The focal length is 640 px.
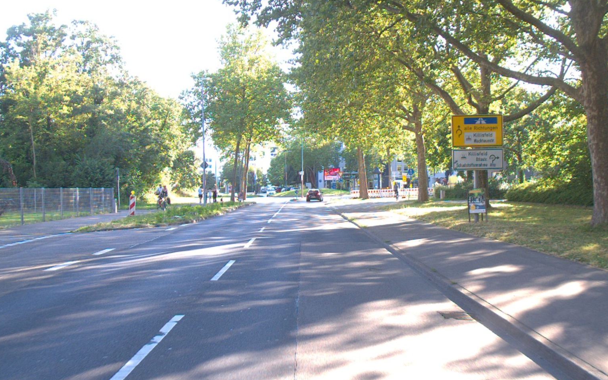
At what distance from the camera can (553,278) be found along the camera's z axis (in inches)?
400

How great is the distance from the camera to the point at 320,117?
44666 millimetres

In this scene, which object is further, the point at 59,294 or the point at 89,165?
the point at 89,165

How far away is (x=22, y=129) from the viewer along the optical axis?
59102 mm

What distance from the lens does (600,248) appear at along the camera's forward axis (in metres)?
14.2

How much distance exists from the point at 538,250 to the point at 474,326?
24.9 feet

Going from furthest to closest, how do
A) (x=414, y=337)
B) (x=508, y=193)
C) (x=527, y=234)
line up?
(x=508, y=193)
(x=527, y=234)
(x=414, y=337)

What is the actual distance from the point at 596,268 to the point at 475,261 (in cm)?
234

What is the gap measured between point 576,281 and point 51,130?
54.7 m

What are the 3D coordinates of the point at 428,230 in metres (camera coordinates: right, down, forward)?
(4.25, 1.34, 21.99)

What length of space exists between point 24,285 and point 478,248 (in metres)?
9.81

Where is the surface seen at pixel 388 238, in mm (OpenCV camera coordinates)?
(2540, 1386, 19379)

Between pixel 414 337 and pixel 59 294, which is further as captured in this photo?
pixel 59 294

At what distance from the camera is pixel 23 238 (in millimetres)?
21485

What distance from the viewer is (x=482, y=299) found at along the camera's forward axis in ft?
27.9

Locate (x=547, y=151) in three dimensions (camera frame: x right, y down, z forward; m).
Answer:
(16.65, -2.48, 43.77)

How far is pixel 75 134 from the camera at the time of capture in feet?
179

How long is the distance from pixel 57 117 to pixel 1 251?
3951 cm

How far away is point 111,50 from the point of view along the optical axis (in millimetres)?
68398

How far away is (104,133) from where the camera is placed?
56.9 metres

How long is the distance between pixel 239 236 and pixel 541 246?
31.8 feet

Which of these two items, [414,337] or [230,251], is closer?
[414,337]

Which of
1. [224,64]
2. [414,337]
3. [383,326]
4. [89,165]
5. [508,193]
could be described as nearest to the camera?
[414,337]
